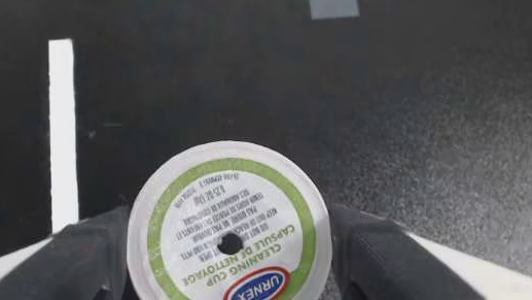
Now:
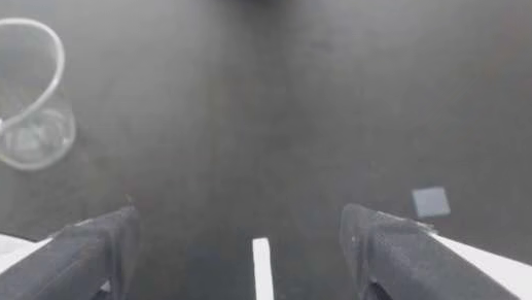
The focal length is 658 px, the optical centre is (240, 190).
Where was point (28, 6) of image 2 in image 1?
out of view
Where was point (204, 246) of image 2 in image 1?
out of view
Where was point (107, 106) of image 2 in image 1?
out of view
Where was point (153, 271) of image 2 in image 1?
out of view
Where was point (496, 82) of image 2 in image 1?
out of view
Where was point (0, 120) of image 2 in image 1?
out of view
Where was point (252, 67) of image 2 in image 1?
out of view
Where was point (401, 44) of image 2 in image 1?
out of view
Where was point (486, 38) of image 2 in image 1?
out of view
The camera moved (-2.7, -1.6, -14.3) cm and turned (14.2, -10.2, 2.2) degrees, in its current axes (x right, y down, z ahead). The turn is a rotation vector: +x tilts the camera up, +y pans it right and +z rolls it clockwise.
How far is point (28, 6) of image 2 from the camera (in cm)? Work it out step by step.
In image 1: out of view, so can't triangulate
Estimated depth: about 53.4 cm
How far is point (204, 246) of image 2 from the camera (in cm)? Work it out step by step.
In image 1: out of view, so can't triangulate
Estimated depth: about 40.1 cm
